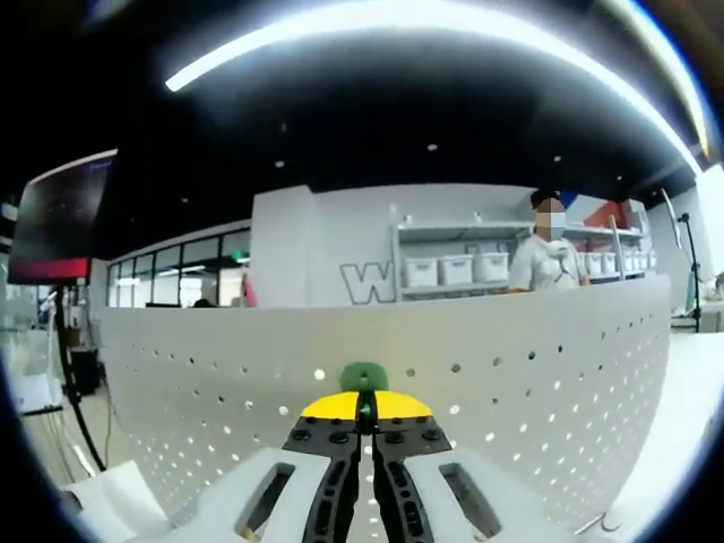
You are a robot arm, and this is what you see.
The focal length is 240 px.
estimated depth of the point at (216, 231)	350 centimetres
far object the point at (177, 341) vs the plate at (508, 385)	the point at (177, 341)
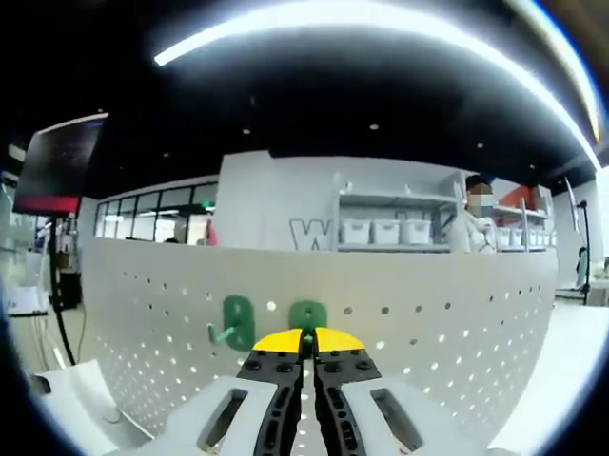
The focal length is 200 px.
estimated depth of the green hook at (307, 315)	12 centimetres
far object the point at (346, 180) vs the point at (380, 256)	the point at (346, 180)
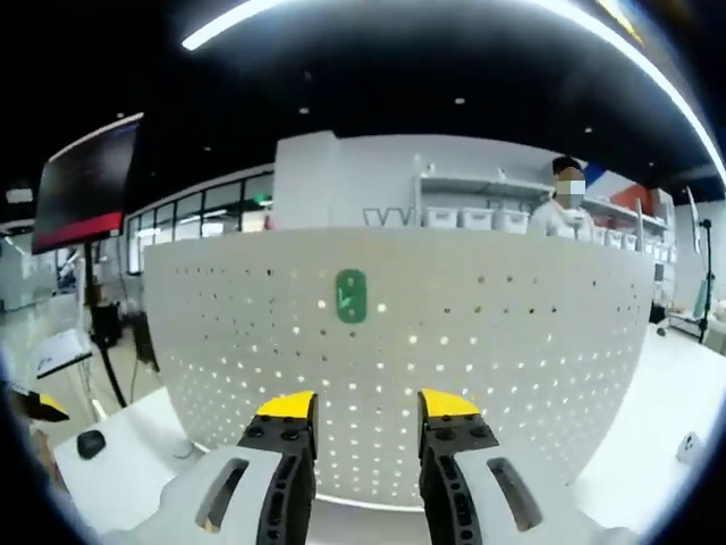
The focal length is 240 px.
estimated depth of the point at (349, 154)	267 centimetres
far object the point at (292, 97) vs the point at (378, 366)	the point at (292, 97)
